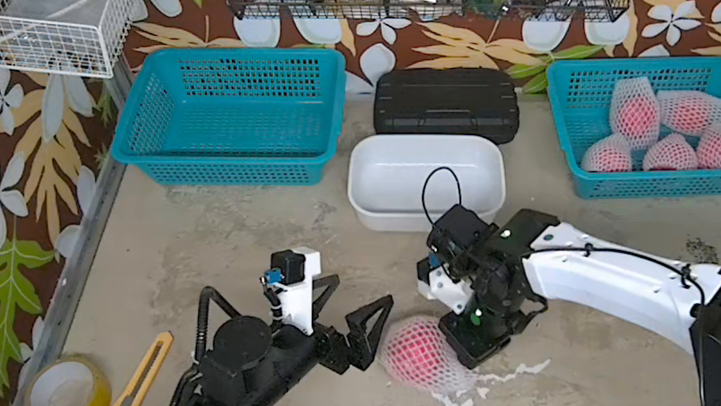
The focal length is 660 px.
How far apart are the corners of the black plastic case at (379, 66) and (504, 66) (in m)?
0.233
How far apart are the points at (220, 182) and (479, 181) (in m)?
0.430
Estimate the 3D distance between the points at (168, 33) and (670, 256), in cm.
91.9
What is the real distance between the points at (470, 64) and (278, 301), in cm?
66.1
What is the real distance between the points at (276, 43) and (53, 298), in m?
0.552
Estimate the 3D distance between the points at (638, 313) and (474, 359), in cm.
25.8
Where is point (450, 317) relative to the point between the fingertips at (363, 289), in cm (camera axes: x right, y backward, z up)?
10.8, 2.0, -3.1
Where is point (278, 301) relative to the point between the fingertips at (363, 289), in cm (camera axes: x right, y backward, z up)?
-8.4, 10.6, 0.7
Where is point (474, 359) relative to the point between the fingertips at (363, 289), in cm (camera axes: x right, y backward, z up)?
13.3, 4.8, -7.3
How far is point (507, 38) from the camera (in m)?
1.166
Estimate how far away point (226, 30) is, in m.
1.155
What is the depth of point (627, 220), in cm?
106.4
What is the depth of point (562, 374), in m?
0.907
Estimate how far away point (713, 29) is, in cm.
115.1
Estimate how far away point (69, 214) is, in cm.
107.8
